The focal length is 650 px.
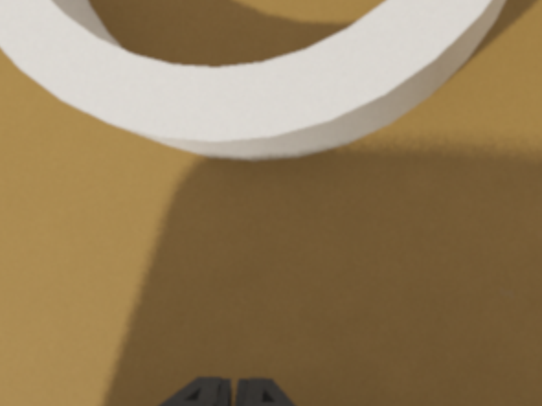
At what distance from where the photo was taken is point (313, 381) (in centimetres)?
11.5

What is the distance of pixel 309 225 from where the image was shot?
0.117 m

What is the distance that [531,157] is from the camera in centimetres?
10.9

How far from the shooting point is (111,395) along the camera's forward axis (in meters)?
0.123

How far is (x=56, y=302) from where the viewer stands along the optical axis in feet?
0.414

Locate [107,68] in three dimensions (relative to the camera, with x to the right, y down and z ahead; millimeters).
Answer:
(-24, -20, 100)

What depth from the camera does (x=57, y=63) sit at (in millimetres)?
102

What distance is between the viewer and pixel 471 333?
110mm

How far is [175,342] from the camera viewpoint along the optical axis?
121mm

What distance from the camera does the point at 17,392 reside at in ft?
0.417
